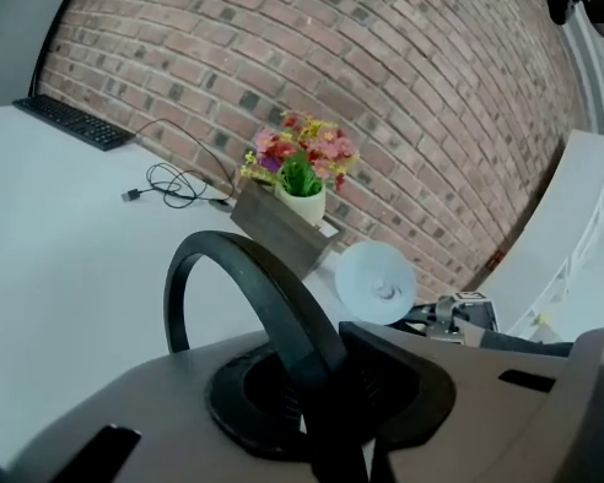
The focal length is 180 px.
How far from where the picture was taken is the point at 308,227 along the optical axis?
0.313 metres

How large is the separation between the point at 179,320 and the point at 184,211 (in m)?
0.250

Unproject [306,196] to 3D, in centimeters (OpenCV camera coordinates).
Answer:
(0.7, -8.3, 33.5)

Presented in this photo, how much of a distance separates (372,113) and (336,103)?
0.095m

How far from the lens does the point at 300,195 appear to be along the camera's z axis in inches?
13.20

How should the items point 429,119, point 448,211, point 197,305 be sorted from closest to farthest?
1. point 197,305
2. point 429,119
3. point 448,211

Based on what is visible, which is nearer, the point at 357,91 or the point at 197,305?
the point at 197,305

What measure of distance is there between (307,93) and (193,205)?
35.9cm

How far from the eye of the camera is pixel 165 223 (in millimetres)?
259

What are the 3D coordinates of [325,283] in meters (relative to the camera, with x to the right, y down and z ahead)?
(0.047, 0.085, 0.366)

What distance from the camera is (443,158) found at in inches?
17.19

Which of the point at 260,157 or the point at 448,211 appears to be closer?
the point at 260,157

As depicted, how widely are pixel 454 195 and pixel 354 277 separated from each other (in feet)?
1.635

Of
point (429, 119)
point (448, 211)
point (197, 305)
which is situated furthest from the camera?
point (448, 211)

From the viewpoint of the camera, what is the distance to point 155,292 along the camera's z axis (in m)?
0.175

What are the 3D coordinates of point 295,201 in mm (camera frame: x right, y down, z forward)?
(-13, -72, 330)

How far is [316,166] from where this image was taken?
0.850ft

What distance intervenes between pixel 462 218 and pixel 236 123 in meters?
0.792

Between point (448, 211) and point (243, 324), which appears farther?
point (448, 211)

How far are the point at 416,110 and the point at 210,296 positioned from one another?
2.008 feet

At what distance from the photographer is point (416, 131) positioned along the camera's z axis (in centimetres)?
40.5

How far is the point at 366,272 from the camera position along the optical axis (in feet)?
1.041

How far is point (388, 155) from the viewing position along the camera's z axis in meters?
0.439
